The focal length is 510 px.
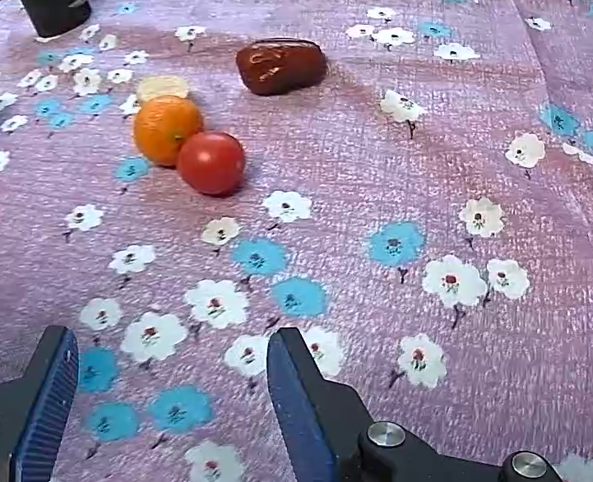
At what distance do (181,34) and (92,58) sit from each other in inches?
2.92

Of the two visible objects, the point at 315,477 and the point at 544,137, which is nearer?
the point at 315,477

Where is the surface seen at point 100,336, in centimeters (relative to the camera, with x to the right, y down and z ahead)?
(-8.0, 4.1, 19.7)

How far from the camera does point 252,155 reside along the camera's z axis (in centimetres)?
25.3

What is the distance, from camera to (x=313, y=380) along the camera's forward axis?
0.328ft

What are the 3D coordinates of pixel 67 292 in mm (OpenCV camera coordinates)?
(-103, 25, 212)

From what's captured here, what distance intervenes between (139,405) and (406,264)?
0.388 feet

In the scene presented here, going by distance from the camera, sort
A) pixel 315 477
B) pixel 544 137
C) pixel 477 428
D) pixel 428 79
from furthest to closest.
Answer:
pixel 428 79
pixel 544 137
pixel 477 428
pixel 315 477

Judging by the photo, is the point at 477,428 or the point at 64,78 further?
the point at 64,78

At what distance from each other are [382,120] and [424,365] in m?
0.130

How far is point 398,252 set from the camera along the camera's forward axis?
0.688 feet

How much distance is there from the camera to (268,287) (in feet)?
0.675

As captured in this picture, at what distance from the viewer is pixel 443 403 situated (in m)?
0.169

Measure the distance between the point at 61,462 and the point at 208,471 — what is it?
0.056 meters

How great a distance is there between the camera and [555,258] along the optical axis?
0.194m

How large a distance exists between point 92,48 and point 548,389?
1.226 ft

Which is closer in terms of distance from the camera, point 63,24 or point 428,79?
point 428,79

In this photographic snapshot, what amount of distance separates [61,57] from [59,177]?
137 mm

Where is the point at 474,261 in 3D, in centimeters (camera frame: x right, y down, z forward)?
(7.5, 0.9, 20.3)

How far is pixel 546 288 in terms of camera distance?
0.618ft

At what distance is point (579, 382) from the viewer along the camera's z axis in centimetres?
16.1

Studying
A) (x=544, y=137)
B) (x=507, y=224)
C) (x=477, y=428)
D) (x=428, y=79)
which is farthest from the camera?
(x=428, y=79)

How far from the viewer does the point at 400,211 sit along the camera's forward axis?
0.727ft
